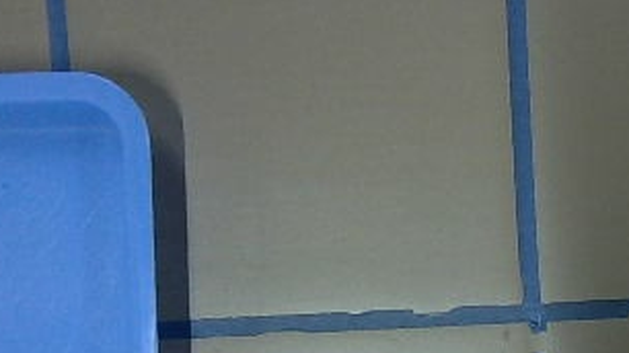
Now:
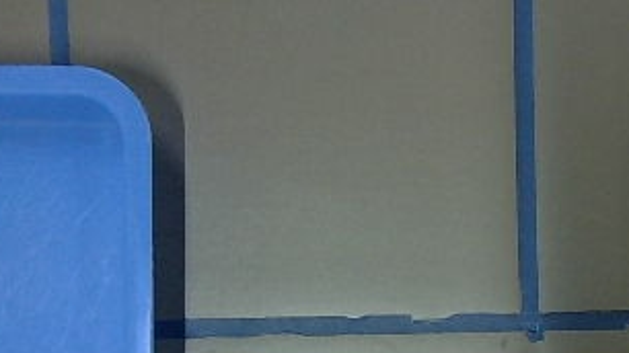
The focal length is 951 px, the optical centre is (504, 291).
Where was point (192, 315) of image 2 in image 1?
[196, 315]
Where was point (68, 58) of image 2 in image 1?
[68, 64]
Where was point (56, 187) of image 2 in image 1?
[60, 192]
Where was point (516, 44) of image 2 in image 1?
[510, 34]
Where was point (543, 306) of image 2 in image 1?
[545, 297]
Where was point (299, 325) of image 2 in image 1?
[302, 322]
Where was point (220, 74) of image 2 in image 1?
[217, 75]
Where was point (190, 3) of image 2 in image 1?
[185, 5]
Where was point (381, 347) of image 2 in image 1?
[384, 342]
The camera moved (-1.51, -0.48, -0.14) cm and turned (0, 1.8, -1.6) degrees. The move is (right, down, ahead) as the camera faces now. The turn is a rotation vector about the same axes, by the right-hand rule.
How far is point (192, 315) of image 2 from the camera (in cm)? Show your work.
Same point in image 1: (196, 315)
Lens distortion: small
Without the rotation = (196, 315) rotated by (0, -1.8, 1.6) degrees = (162, 306)
Disparity in x = 162 − 192 = -30 px
Pixels from centre = 162 − 504 = -342 px
Depth = (focal length × move right − pixels from centre × move ahead) / disparity = (951 × (-1.51) − (-342) × (-0.14)) / (-30) = (-1436.01 − 47.88) / (-30) = -1483.89 / (-30) = 49.5 cm
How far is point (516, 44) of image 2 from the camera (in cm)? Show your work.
Same point in image 1: (510, 34)
Lens distortion: small
Without the rotation = (510, 34) rotated by (0, -1.8, 1.6) degrees = (487, 34)
Disparity in x = 487 − 516 = -29 px
Pixels from centre = 487 − 504 = -17 px
Depth = (focal length × move right − pixels from centre × move ahead) / disparity = (951 × (-1.51) − (-17) × (-0.14)) / (-29) = (-1436.01 − 2.38) / (-29) = -1438.39 / (-29) = 49.6 cm
